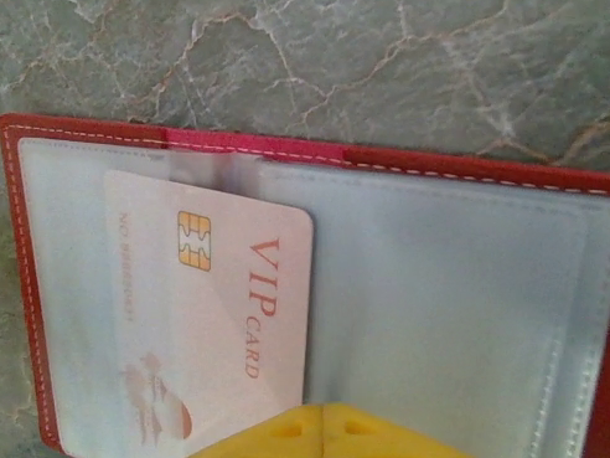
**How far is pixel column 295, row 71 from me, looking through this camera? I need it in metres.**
0.091

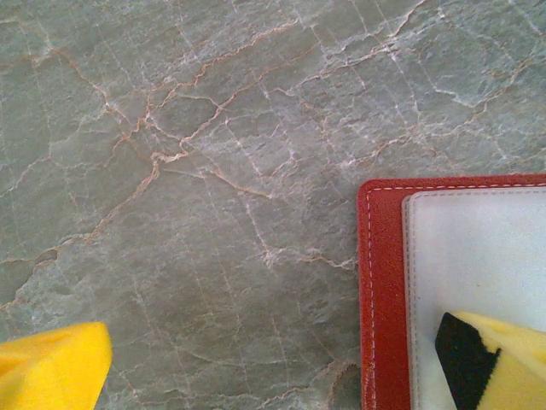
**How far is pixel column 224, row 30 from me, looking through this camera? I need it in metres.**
0.118

